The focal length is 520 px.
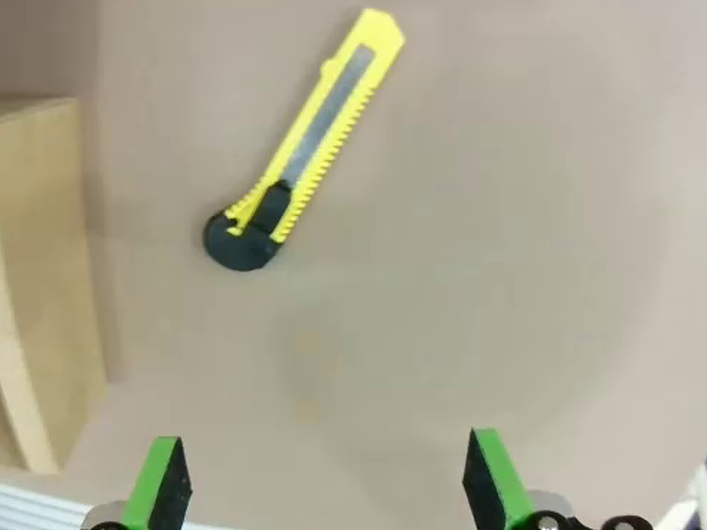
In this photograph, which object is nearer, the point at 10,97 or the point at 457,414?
the point at 10,97

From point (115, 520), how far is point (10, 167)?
0.509 feet

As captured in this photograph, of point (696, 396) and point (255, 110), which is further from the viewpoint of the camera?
point (696, 396)

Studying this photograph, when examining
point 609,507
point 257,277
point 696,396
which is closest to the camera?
point 257,277

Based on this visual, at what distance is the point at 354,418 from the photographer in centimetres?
31.9

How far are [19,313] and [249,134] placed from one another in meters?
0.137

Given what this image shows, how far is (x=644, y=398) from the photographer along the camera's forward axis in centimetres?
32.9

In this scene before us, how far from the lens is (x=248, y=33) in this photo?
0.227m

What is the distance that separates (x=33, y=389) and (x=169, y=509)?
0.460ft

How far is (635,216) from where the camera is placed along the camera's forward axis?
0.272 metres

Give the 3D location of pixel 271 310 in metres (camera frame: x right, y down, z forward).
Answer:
(-0.045, 0.025, 0.286)

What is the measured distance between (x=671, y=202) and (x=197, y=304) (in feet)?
0.928

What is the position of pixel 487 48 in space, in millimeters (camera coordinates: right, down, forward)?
(66, -105, 233)

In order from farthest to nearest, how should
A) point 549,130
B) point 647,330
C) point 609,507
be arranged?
point 609,507, point 647,330, point 549,130

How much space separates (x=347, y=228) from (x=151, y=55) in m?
0.132

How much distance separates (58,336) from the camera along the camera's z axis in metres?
0.233

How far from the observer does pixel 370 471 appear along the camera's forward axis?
1.117 feet

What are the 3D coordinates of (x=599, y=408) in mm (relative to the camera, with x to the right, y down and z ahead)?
(174, 97, 329)

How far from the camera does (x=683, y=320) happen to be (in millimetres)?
303

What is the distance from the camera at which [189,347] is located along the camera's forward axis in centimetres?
29.4

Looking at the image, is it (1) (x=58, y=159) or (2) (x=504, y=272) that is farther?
(2) (x=504, y=272)

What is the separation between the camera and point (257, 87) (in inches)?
9.34

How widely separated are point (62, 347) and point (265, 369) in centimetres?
11.9
